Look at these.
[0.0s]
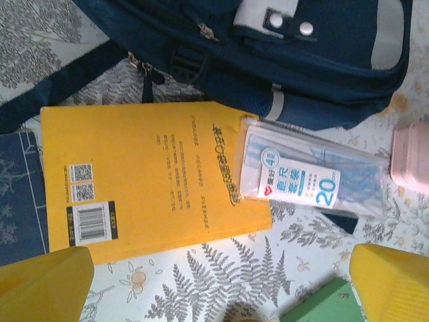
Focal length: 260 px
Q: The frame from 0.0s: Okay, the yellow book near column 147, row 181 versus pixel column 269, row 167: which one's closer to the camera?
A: The yellow book near column 147, row 181.
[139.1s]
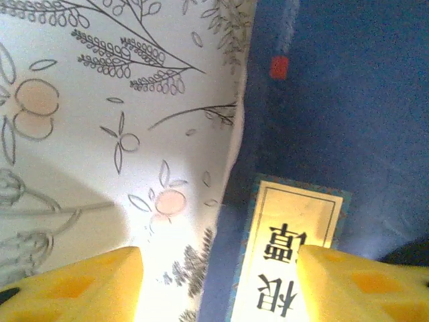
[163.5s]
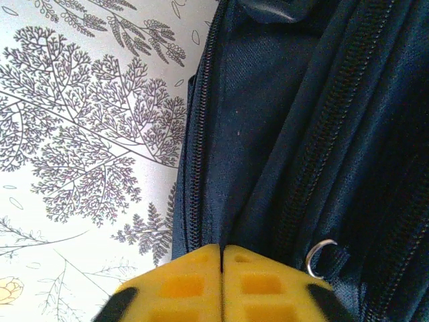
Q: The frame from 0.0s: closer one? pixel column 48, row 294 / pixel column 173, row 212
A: Pixel column 48, row 294.
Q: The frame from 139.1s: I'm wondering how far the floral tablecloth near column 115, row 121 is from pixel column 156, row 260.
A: 61 mm.
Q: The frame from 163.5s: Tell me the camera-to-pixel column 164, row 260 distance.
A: 186 mm.
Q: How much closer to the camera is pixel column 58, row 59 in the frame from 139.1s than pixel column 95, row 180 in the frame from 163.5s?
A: 85 mm.
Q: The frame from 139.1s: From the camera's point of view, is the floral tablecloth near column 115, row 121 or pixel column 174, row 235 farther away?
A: Pixel column 174, row 235.
